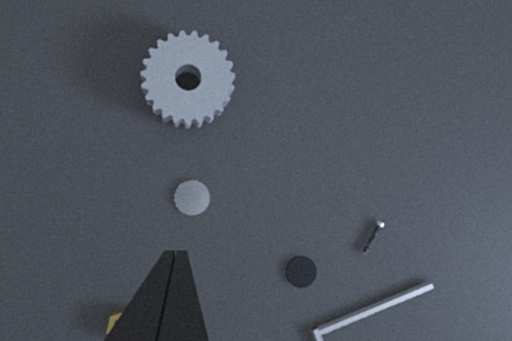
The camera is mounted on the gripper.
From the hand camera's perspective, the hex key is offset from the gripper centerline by 0.078 metres down.
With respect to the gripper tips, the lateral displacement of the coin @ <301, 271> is 0.064 metres right.
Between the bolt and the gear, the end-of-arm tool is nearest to the gear.
